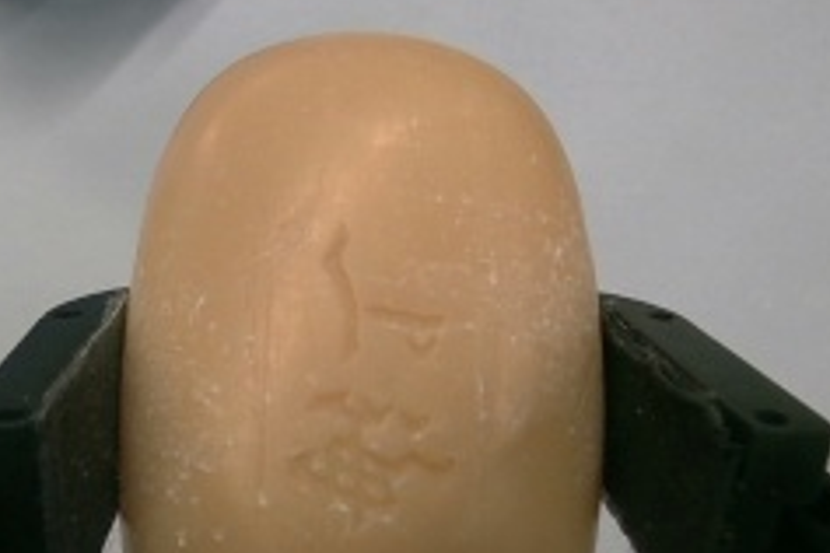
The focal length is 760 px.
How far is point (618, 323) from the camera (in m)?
0.095
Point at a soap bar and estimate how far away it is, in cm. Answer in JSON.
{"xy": [362, 358], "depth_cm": 7.6}
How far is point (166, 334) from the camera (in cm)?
8.2
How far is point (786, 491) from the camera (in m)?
0.070
